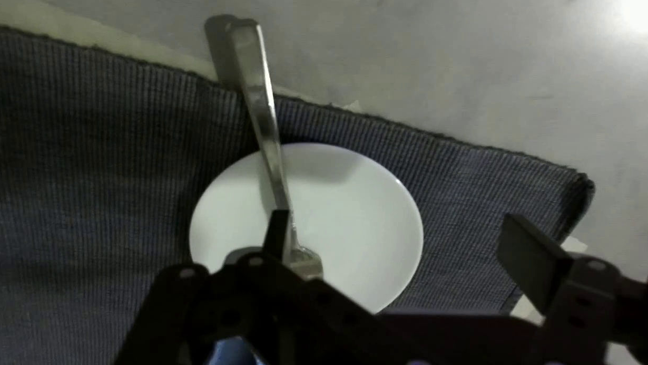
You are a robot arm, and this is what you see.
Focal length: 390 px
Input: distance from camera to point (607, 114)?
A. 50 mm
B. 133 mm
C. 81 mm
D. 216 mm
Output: D
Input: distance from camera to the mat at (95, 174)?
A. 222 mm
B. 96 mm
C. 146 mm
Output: A
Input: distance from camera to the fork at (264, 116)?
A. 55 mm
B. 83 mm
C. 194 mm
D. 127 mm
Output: C
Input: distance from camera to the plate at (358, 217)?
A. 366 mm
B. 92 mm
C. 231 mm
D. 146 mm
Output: C
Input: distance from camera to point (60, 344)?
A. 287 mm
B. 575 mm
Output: A
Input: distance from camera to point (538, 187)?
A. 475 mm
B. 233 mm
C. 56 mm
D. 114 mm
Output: B
